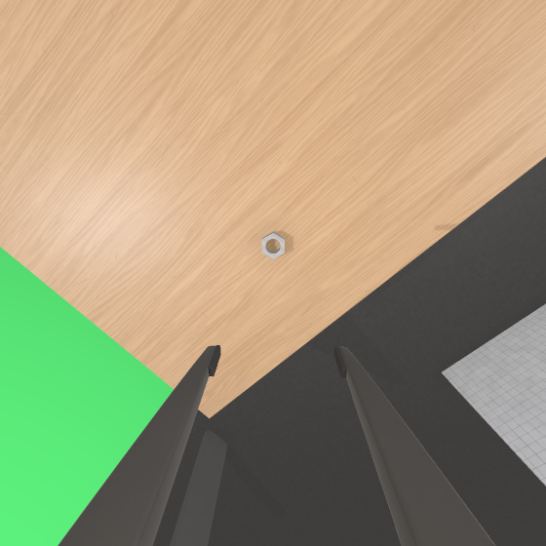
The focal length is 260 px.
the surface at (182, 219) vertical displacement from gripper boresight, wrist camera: up by 1.7 centimetres
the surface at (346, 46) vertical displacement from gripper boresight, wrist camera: up by 22.0 centimetres
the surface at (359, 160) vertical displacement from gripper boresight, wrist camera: up by 9.5 centimetres
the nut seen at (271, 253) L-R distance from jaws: left by 0.8 centimetres
